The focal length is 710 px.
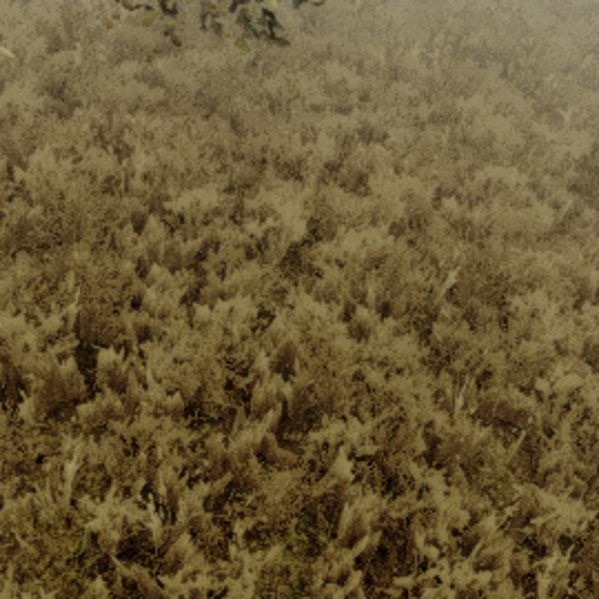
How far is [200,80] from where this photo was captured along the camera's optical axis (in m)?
8.11

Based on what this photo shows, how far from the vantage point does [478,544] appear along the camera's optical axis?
12.4 ft

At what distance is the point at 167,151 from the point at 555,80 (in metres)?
6.21

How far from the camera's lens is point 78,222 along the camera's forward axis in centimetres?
558

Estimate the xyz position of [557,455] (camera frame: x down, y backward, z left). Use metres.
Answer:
(1.01, -4.69, -1.71)

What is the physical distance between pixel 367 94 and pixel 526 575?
21.4ft

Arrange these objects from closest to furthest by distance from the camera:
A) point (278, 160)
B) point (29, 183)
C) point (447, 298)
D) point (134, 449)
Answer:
point (134, 449)
point (29, 183)
point (447, 298)
point (278, 160)

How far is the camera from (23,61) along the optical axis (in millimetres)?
7678

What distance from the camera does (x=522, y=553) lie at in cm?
394

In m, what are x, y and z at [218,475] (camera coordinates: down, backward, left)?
(1.04, -4.32, 0.48)

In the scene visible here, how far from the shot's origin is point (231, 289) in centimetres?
544

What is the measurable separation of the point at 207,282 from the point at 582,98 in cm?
632

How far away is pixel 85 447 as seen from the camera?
4348 millimetres

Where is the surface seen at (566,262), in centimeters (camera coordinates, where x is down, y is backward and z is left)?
(-36, -651, -249)

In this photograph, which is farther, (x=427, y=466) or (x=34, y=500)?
(x=427, y=466)

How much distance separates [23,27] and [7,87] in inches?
34.7

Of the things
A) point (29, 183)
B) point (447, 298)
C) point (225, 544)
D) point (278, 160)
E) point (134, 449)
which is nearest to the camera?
point (225, 544)

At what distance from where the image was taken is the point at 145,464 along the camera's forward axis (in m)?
4.18

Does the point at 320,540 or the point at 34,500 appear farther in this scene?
the point at 320,540

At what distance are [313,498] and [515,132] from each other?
5.92 meters

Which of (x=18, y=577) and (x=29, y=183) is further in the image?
(x=29, y=183)

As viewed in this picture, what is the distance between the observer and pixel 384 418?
439 centimetres

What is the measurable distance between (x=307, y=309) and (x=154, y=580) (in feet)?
7.00
